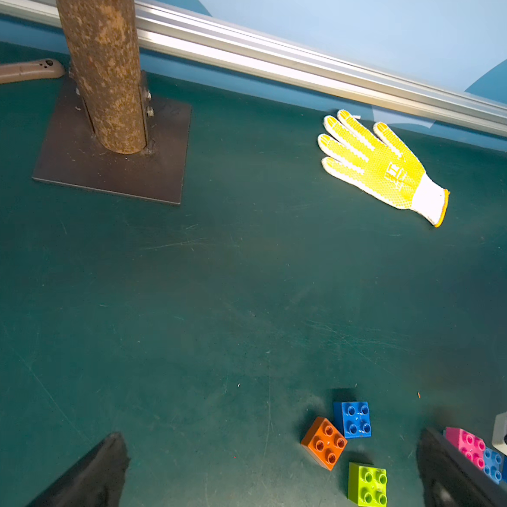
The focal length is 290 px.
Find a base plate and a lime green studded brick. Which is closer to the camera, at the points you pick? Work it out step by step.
Base plate: at (146, 175), depth: about 32.9 cm
Lime green studded brick: at (368, 479), depth: about 28.1 cm
Depths: 28.1 < 32.9
Closer to the camera: lime green studded brick
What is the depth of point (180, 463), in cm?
25.4
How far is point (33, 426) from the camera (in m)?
0.233
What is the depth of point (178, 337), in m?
0.286
